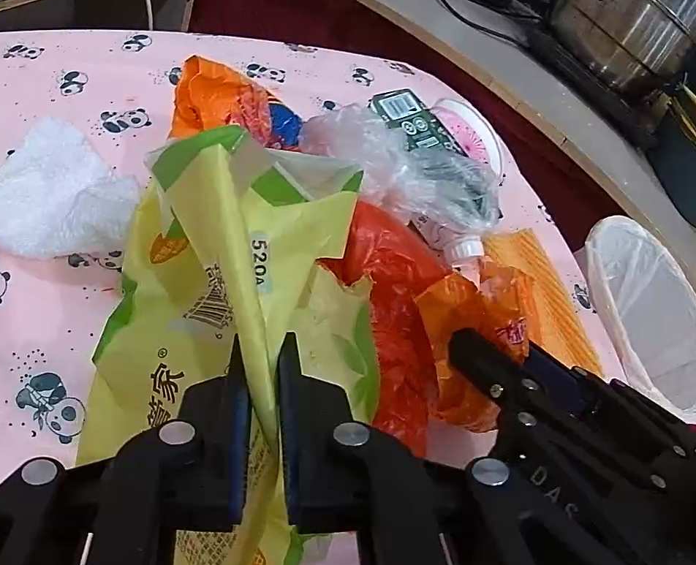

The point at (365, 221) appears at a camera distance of 20.9 centimeters.
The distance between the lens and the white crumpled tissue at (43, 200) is 21.3 centimeters.
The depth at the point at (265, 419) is 9.6 centimeters.
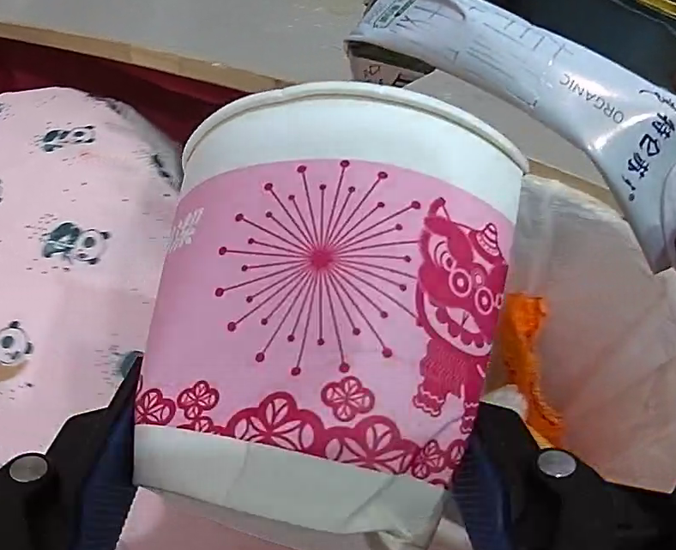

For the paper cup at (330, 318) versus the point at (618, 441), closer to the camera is the paper cup at (330, 318).
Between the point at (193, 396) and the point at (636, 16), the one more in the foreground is the point at (193, 396).
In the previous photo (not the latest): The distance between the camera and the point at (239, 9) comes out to 65.9 centimeters.
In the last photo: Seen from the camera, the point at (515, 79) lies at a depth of 10.6 centimeters.
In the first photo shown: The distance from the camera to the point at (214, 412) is 8.5 centimeters.
